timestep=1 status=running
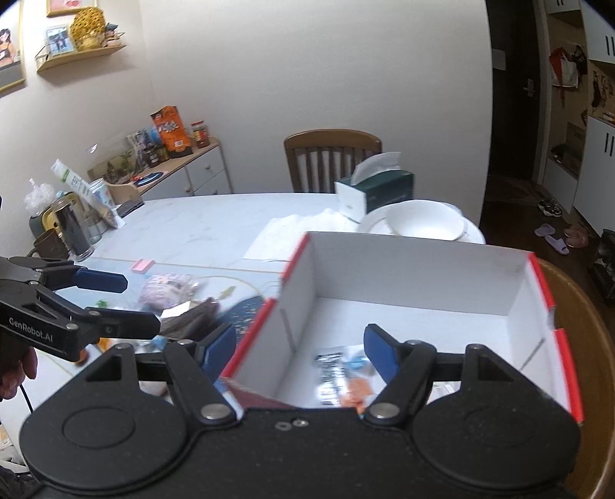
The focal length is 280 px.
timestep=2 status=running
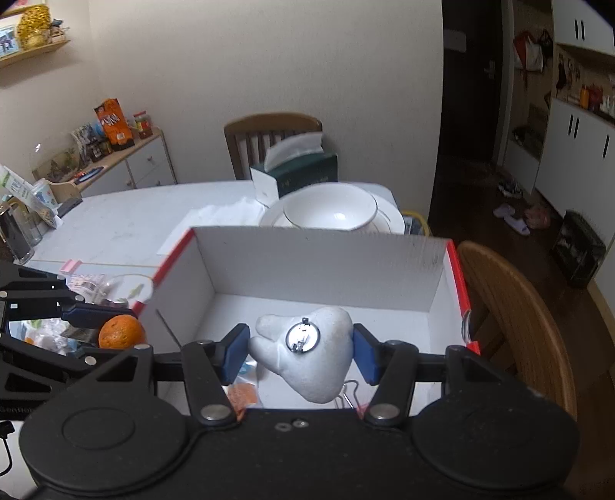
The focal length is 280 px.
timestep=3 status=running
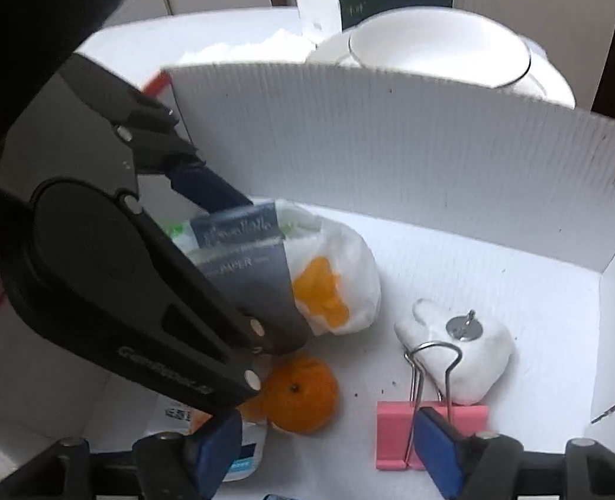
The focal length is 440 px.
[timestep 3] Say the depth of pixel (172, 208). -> 264 mm or so.
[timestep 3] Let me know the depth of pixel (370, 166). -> The camera is 246 mm from pixel (370, 166).
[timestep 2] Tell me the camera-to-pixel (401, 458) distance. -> Somewhere near 40 mm.
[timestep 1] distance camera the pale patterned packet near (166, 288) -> It's 403 mm away.
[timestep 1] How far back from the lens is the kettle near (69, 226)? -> Estimated at 562 mm.
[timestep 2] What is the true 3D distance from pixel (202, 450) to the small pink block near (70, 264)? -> I'd say 614 mm.
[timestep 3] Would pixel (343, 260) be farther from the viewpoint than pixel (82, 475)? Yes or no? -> yes
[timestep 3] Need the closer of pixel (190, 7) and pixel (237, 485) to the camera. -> pixel (237, 485)
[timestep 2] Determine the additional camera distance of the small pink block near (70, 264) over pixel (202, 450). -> The gap is 409 mm.
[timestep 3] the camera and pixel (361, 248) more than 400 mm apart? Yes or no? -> no
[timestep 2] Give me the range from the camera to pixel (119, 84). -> 1017 mm from the camera.
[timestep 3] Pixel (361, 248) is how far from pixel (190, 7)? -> Somewhere around 1323 mm.
